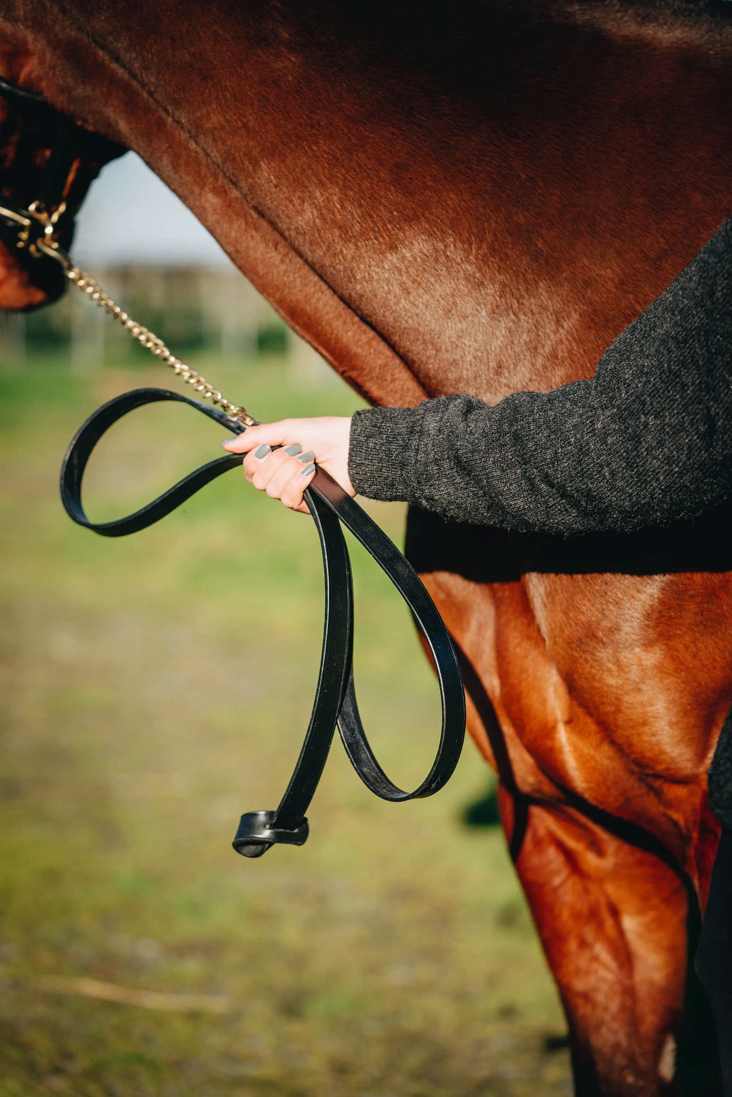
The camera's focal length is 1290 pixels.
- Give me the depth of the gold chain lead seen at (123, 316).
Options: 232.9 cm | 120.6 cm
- 120.6 cm
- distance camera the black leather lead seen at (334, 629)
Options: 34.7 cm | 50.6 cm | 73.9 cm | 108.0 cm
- 108.0 cm
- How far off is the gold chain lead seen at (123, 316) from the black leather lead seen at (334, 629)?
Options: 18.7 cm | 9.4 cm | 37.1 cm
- 37.1 cm
